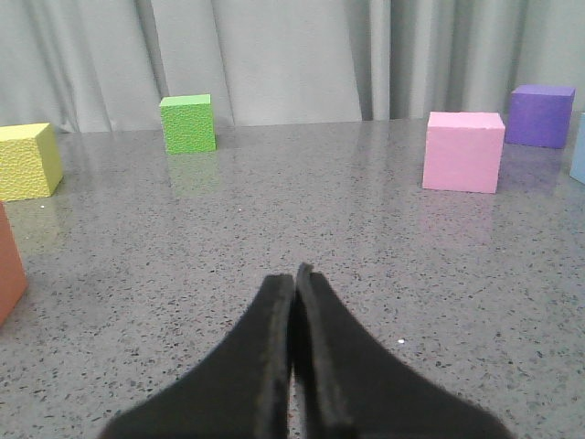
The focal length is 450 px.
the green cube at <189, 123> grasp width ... 6cm
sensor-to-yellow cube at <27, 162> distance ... 42cm
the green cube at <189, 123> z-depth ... 55cm
